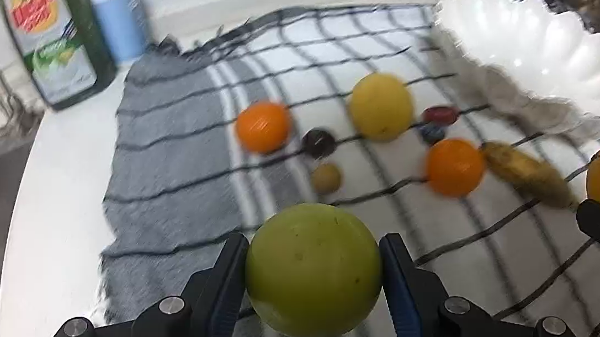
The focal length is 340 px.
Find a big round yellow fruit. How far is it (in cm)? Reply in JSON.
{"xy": [380, 105], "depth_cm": 26.1}
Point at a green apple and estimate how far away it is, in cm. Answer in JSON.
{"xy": [312, 259], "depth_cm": 9.2}
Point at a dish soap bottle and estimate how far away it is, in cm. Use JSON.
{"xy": [46, 8], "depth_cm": 27.1}
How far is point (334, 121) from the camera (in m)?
0.313
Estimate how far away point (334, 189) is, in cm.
25.2
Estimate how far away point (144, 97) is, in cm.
35.2
